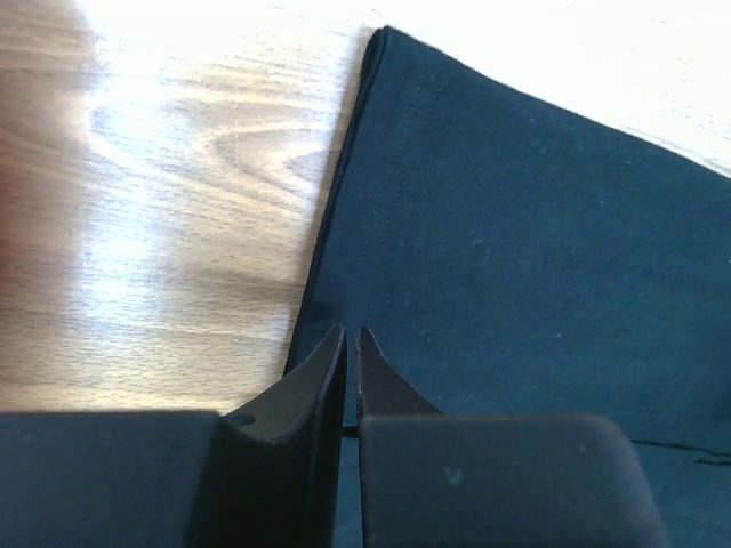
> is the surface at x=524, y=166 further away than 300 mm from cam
No.
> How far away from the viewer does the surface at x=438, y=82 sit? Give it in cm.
14.8 cm.
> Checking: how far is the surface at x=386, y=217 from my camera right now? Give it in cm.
16.0 cm.
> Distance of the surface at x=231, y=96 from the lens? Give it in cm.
13.6 cm.
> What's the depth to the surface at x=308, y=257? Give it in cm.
16.1 cm.
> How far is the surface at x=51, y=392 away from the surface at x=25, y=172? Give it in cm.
7.4 cm.
